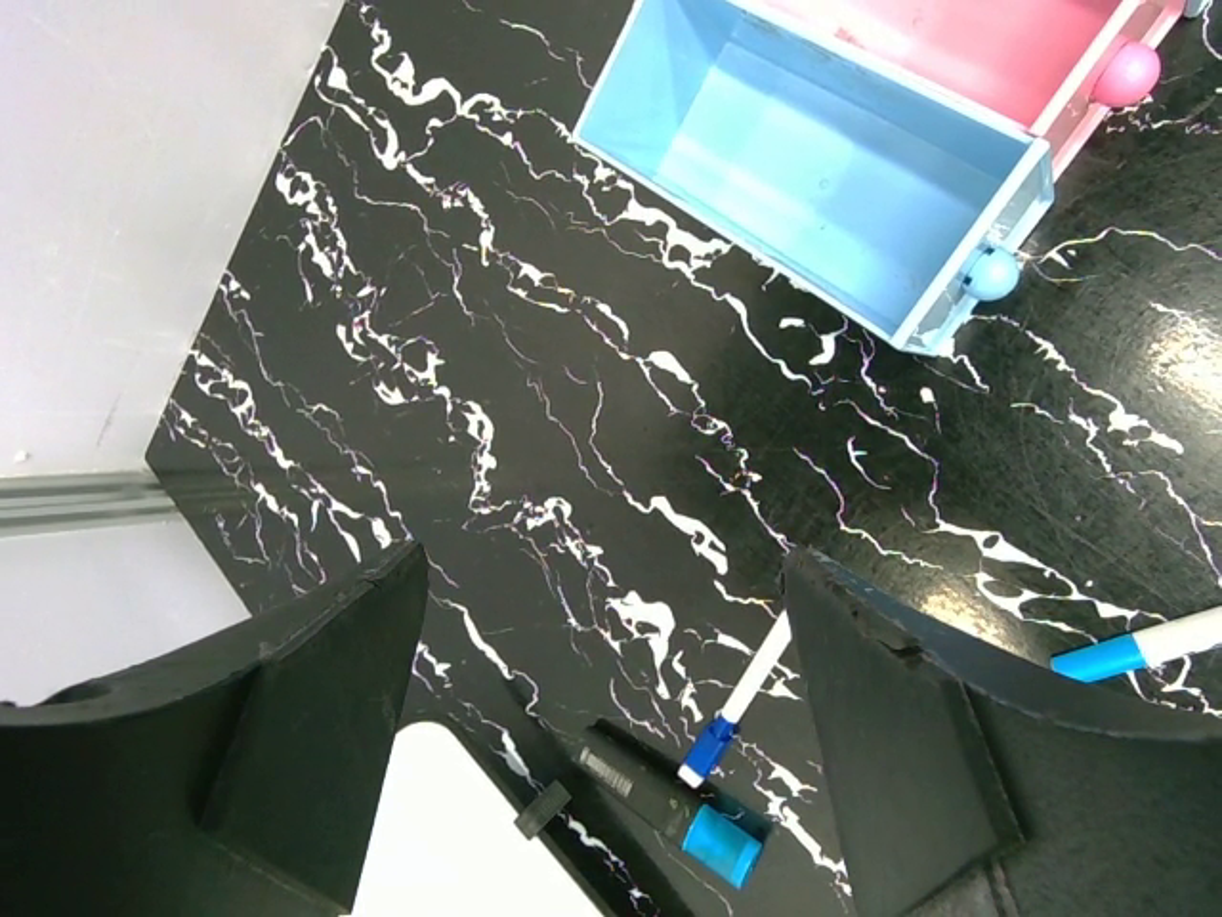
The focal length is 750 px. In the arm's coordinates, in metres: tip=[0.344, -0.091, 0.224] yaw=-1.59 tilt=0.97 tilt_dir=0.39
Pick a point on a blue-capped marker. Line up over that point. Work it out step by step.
Blue-capped marker: at (1148, 648)
Where the gripper would land: (845, 507)
Error right in the image ≈ 0.113 m
Error up in the image ≈ -0.048 m
Image right, in the arm's axes = (cos(yaw), sin(yaw)) = (cos(-1.59), sin(-1.59)) = (-0.019, -1.000)
Image up, in the arm's axes = (-sin(yaw), cos(yaw)) = (1.000, -0.019)
Move = error right × image right + error up × image up = 0.113 × (-0.019, -1.000) + (-0.048) × (1.000, -0.019) = (-0.050, -0.112) m
New position = tip + move = (0.344, -0.091) + (-0.050, -0.112) = (0.294, -0.203) m
Distance to move = √((-0.050)² + (-0.112)²) = 0.123 m
Lined up before moving (within 0.02 m)? 0.123 ≥ 0.02, so no
